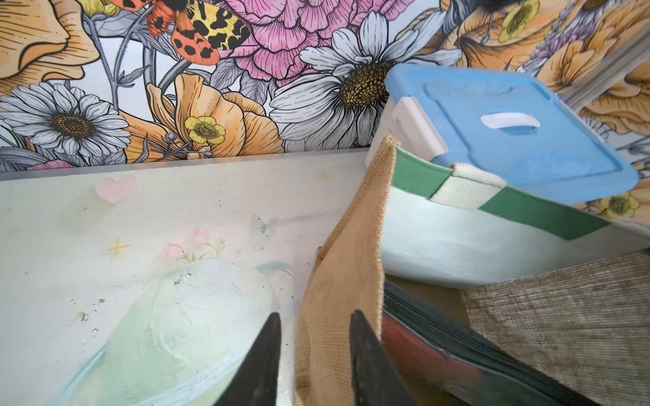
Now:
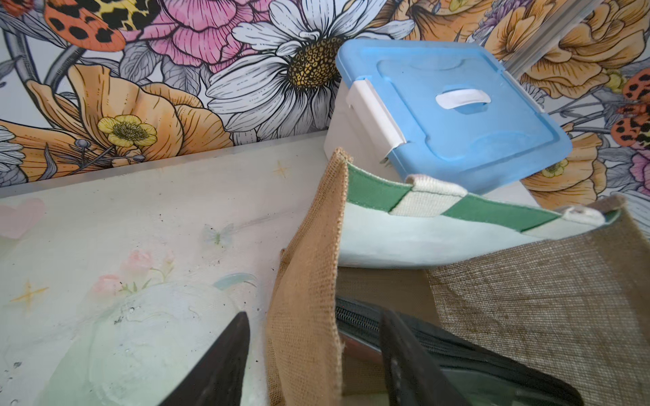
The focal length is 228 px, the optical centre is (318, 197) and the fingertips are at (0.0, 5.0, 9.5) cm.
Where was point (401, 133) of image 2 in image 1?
[443, 144]
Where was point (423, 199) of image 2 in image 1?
[463, 187]
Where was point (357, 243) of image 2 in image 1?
[396, 236]
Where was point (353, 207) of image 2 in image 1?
[397, 191]
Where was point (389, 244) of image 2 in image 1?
[427, 244]
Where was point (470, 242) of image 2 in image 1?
[511, 251]
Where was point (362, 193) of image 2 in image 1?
[406, 176]
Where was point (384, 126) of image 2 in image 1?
[428, 137]
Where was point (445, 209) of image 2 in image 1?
[484, 201]
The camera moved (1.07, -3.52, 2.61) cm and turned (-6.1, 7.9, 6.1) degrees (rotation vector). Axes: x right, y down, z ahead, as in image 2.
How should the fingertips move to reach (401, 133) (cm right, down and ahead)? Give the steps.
In image 1: (443, 144)
Lens distortion: small
With the camera's turn undone = (443, 144) rotated by (6.1, -7.9, -6.1) degrees = (401, 111)
Parallax in y = 111 − 133 = -22 px
Pixels from centre = 111 − 197 = -86 px
Depth = (focal length × move down − pixels from centre × move ahead) ÷ parallax = (228 × (-3.52) − (-86) × 2.61) ÷ (-22) = (-802.56 − (-224.46)) ÷ (-22) = -578.1 ÷ (-22) = 26.3 cm
Right of the camera ≈ 9.5 cm
Down from the camera ≈ -6.9 cm
From the fingertips = (right, down, depth) − fingertips = (9.5, -6.9, 26.3) − (0.0, 5.0, 9.5) = (9.5, -11.9, 16.8) cm
Between the fingers? no
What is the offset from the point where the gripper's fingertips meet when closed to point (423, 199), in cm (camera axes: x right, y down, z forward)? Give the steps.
In image 1: (463, 187)
Lens distortion: small
With the camera's turn undone = (463, 187) rotated by (6.1, -7.9, -6.1) degrees = (421, 151)
Parallax in y = 151 − 199 = -48 px
Pixels from centre = 151 − 197 = -46 px
Depth = (focal length × move down − pixels from centre × move ahead) ÷ parallax = (228 × (-3.52) − (-46) × 2.61) ÷ (-48) = (-802.56 − (-120.06)) ÷ (-48) = -682.5 ÷ (-48) = 14.2 cm
Right of the camera = (x − centre x) × depth ÷ focal length = (423 − 318) × 14.2 ÷ 228 = 6.5 cm
Down from the camera = (y − centre y) × depth ÷ focal length = (199 − 197) × 14.2 ÷ 228 = 0.1 cm
From the fingertips = (right, down, depth) − fingertips = (6.5, 0.1, 14.2) − (0.0, 5.0, 9.5) = (6.5, -4.9, 4.7) cm
Between the fingers? no
